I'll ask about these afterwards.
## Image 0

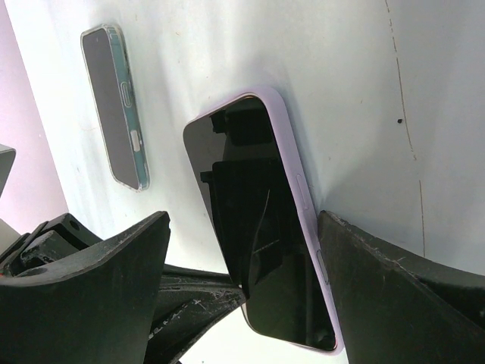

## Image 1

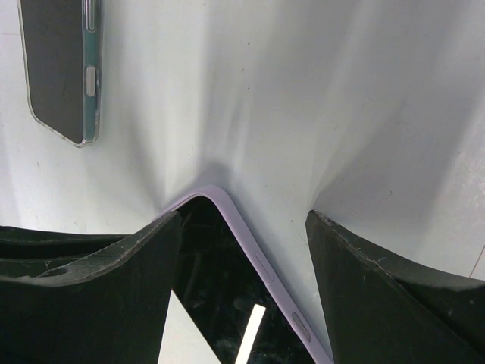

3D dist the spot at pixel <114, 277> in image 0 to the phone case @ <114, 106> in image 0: 22.3 cm.
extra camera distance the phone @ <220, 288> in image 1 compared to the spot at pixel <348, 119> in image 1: 5.5 cm.
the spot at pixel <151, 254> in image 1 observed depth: 10.4 cm.
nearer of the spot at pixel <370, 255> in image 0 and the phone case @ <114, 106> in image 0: The spot at pixel <370, 255> in image 0.
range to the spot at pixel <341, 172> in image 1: 13.7 cm.
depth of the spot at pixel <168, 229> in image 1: 12.6 cm.
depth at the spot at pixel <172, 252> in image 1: 13.5 cm.
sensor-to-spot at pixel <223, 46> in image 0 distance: 16.7 cm.
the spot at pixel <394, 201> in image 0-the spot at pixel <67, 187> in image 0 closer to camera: The spot at pixel <394, 201> in image 0.
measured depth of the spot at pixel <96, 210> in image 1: 25.2 cm.
